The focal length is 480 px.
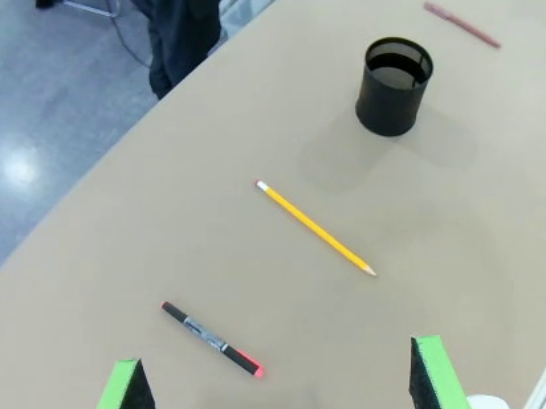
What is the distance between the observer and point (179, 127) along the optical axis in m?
0.629

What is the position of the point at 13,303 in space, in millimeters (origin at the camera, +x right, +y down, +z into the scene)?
(-325, 121, 533)

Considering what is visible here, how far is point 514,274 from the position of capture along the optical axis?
527 millimetres

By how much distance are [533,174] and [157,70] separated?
126.7cm

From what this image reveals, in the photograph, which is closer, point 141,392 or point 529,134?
point 141,392

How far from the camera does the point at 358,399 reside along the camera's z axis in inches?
18.81

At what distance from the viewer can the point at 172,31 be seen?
121.9cm

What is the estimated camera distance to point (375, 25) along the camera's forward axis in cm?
69.7

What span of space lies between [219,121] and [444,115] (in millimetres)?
305

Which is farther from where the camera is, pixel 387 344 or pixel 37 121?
pixel 37 121

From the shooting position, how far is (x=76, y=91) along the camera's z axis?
1870 mm

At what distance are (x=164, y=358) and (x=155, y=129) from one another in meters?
0.301

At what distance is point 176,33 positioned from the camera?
1.230 metres

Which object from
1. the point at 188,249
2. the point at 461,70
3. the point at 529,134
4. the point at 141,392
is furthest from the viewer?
the point at 461,70

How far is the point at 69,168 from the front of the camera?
1.714m

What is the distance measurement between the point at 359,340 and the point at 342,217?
0.482 ft

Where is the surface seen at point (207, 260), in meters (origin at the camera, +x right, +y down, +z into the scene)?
(-0.076, 0.064, 0.549)

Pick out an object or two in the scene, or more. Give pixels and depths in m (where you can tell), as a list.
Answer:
- black mesh pen holder [392,85]
- brownish-pink pen [463,25]: 0.693 m
- orange-yellow pencil [317,229]: 0.558 m
